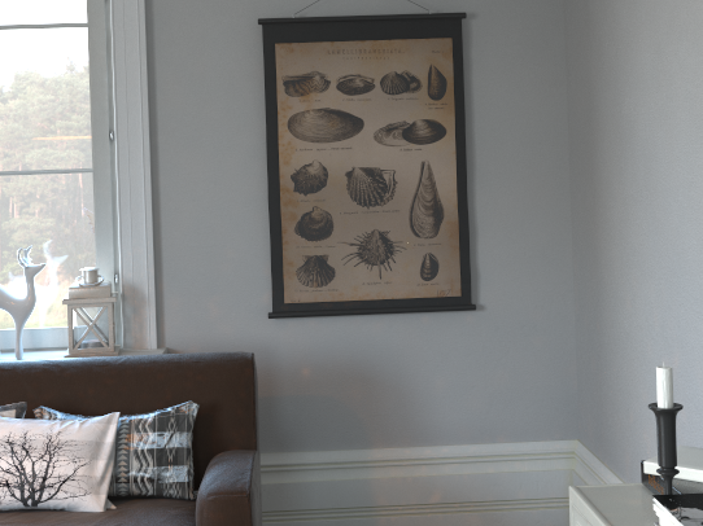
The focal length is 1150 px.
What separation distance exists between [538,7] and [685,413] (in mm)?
1807

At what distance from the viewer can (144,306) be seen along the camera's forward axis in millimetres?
4365

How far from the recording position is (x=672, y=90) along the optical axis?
3190 millimetres

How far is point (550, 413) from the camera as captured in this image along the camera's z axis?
177 inches

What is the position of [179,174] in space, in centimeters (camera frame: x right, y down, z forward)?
(-65, -34, 435)

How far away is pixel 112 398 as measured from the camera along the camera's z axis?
3.78 meters

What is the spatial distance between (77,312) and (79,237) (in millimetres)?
346

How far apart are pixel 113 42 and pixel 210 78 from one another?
39 cm

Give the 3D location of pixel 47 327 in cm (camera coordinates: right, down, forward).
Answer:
(-116, 24, 442)

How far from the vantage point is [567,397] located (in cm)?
450

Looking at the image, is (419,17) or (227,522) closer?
(227,522)

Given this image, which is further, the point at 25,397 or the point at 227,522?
the point at 25,397

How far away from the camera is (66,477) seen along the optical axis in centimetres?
346

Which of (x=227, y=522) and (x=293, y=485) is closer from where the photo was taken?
(x=227, y=522)

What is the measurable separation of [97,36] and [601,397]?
2295 millimetres

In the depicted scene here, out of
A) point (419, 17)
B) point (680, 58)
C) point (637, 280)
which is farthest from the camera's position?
point (419, 17)

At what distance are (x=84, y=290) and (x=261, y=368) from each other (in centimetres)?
73

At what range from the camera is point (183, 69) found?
4321mm

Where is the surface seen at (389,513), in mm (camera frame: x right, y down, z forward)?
(144, 948, 4457)

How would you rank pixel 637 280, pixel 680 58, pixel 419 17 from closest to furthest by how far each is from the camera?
pixel 680 58, pixel 637 280, pixel 419 17

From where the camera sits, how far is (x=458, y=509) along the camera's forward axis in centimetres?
447

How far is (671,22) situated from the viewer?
3.17 meters

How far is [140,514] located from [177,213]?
1.33 m
